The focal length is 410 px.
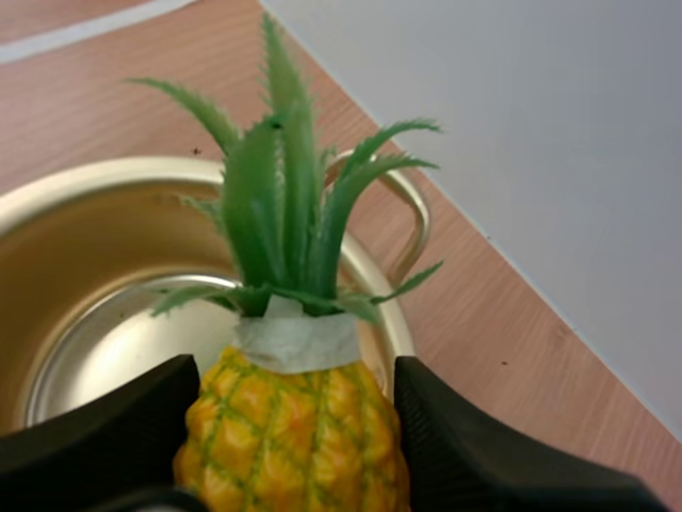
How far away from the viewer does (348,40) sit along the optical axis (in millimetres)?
270

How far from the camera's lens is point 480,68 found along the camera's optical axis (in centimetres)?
22.0

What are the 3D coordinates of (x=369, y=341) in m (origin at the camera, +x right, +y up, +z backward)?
(0.009, -0.030, -0.152)

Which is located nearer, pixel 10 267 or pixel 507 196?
pixel 10 267

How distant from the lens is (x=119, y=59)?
9.98 inches

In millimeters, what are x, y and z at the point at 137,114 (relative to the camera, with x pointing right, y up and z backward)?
(-121, 86, -242)

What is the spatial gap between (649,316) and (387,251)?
15.4 cm

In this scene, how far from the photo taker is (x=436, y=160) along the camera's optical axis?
0.915 feet

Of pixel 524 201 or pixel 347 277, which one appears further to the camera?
pixel 524 201

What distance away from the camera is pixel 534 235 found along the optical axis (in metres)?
0.257

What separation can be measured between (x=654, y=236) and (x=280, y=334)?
208 millimetres

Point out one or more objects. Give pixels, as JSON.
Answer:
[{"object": "pineapple", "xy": [291, 431]}]

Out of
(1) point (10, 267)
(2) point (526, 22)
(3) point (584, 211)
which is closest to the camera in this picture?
(1) point (10, 267)

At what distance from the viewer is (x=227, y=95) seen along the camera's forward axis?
0.266 metres

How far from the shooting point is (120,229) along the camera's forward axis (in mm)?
165

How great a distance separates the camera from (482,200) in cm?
27.0

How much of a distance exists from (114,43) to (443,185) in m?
0.232

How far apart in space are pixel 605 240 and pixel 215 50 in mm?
271
